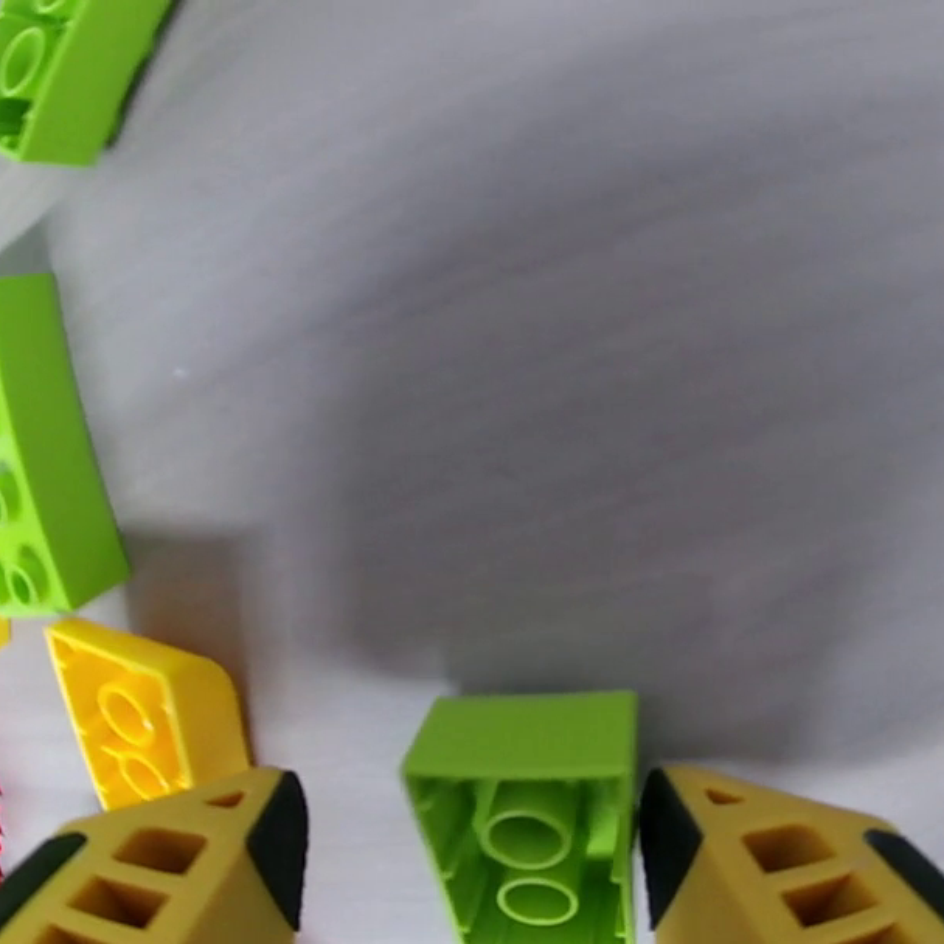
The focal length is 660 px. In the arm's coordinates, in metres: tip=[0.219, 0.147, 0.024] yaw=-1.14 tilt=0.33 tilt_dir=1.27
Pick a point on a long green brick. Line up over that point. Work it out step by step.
Long green brick: at (55, 70)
Going straight down, the gripper lands at: (500, 802)
Gap right in the image: about -0.070 m
Gap up in the image: about 0.115 m
Image right, in the arm's axes = (cos(yaw), sin(yaw)) = (cos(-1.14), sin(-1.14)) = (0.418, -0.909)
Image up, in the arm's axes = (-sin(yaw), cos(yaw)) = (0.909, 0.418)
Move = gap right * image right + gap up * image up = -0.070 * (0.418, -0.909) + 0.115 * (0.909, 0.418) = (0.075, 0.112) m
Goal = tip + move = (0.219, 0.147) + (0.075, 0.112) = (0.294, 0.259) m
Length of the move = sqrt(0.075^2 + 0.112^2) = 0.135 m
Lined up to begin with (within 0.02 m)? 0.135 >= 0.02, so no
